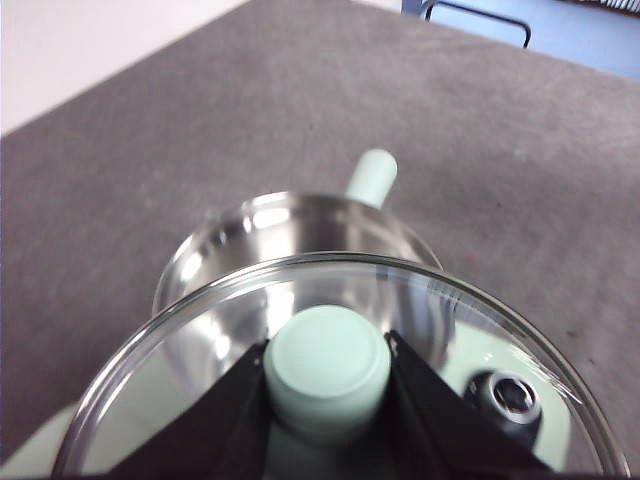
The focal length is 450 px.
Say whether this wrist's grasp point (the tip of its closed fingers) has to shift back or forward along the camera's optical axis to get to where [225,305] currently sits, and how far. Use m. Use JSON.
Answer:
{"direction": "forward", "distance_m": 0.045}

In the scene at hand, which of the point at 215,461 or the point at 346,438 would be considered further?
the point at 346,438

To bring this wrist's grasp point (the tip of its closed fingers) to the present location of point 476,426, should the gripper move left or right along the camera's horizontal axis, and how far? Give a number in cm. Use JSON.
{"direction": "right", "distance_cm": 2.5}

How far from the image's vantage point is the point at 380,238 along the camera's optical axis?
0.294m

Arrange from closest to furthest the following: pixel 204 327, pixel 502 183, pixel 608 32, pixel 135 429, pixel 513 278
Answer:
1. pixel 135 429
2. pixel 204 327
3. pixel 513 278
4. pixel 502 183
5. pixel 608 32

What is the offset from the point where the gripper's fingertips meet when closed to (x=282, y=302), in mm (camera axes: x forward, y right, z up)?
(51, -18, 2)

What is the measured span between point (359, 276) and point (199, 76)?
1.773 feet

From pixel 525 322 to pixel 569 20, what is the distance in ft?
9.868

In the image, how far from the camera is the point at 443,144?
55.6 centimetres

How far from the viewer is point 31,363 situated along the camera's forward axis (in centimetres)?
35.3

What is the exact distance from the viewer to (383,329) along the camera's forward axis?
0.175 meters

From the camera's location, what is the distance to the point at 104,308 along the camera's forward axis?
1.268ft

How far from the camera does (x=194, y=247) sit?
26.2cm

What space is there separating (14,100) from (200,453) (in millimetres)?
604

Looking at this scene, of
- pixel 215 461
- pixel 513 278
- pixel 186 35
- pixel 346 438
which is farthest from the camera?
pixel 186 35

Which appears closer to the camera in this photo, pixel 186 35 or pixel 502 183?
pixel 502 183

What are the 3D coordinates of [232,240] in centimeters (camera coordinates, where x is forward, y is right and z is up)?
(28.1, -5.9, 0.0)

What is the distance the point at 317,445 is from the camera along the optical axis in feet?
0.342

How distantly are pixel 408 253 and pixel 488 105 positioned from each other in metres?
0.414

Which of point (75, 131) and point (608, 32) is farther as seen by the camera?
point (608, 32)

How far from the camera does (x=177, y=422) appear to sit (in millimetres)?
81

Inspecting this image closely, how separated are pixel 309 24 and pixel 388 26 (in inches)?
5.11

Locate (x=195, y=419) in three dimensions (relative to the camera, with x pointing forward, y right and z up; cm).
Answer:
(8.1, -2.3, -3.2)

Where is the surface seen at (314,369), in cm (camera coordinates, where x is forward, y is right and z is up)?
(10.2, -0.3, -2.9)

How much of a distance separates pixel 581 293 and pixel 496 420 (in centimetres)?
21.5

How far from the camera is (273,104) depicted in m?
0.592

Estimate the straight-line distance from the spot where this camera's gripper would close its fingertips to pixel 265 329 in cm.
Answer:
5.5
